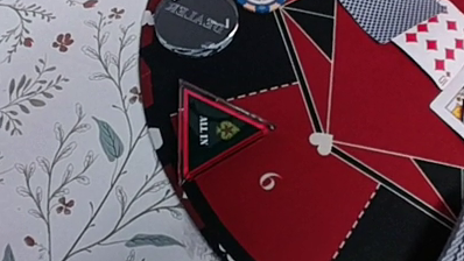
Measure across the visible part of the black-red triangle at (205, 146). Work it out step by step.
Real span: about 5.5 cm
Edge pixels: (188, 180), (227, 103)
Span in the image = sqrt((227 - 188)^2 + (180 - 103)^2) = 86 px
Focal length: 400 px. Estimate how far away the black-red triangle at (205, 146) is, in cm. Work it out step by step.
Distance from the camera = focal length * real span / span in the image = 400 * 5.5 / 86 = 25.6 cm
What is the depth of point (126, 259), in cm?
22.4
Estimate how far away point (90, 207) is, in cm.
23.1
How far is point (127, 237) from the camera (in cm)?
22.8
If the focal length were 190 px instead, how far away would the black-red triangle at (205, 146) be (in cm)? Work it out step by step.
Distance from the camera = focal length * real span / span in the image = 190 * 5.5 / 86 = 12.2 cm
